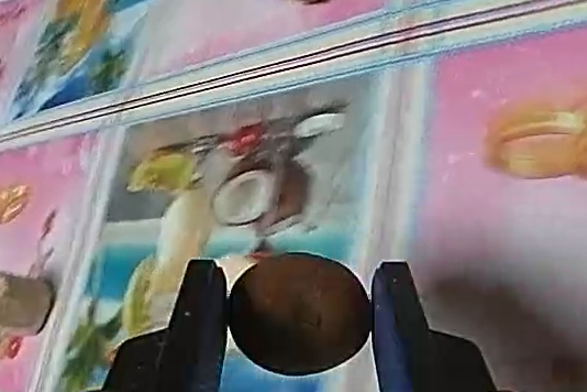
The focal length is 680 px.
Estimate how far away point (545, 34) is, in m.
0.17
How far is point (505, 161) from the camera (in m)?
0.16
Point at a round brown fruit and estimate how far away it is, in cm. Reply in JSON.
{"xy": [299, 313], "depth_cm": 11.8}
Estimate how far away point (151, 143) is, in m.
0.26
